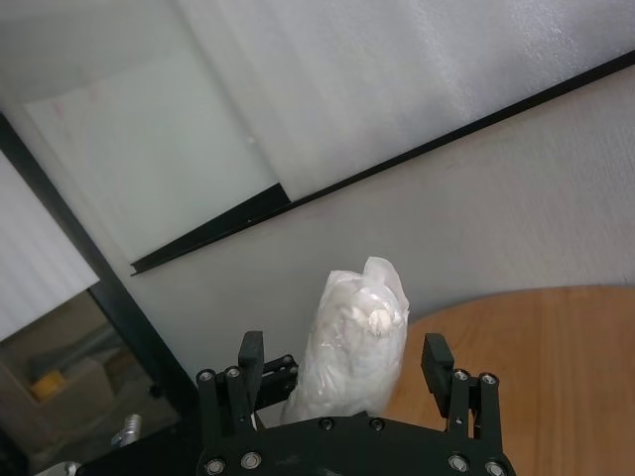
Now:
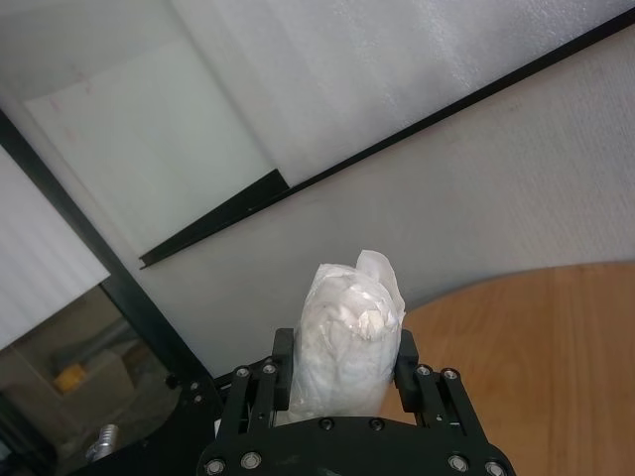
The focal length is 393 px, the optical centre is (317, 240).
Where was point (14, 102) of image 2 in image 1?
[14, 104]
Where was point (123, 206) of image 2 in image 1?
[118, 212]
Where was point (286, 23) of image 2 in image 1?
[298, 47]
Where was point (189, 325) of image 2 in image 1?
[176, 334]
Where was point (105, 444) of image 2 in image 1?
[131, 432]
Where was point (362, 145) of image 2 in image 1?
[365, 165]
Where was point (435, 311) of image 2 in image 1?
[427, 327]
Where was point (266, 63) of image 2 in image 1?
[276, 83]
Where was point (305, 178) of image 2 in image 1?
[306, 194]
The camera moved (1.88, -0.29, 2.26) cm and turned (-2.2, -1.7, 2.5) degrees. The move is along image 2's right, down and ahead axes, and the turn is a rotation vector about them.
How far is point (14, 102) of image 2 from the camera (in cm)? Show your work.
Same point in image 1: (14, 104)
Lens distortion: small
With the camera's turn undone = (14, 104) rotated by (2.2, 1.7, -2.5) degrees = (22, 103)
Shift in x = 22 - 14 = 8 px, too small to triangulate
Estimated depth: about 166.7 cm
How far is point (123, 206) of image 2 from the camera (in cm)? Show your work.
Same point in image 1: (118, 212)
Lens distortion: small
With the camera's turn undone = (118, 212) rotated by (2.2, 1.7, -2.5) degrees = (131, 206)
Shift in x = 131 - 123 = 8 px, too small to triangulate
Estimated depth: about 150.7 cm
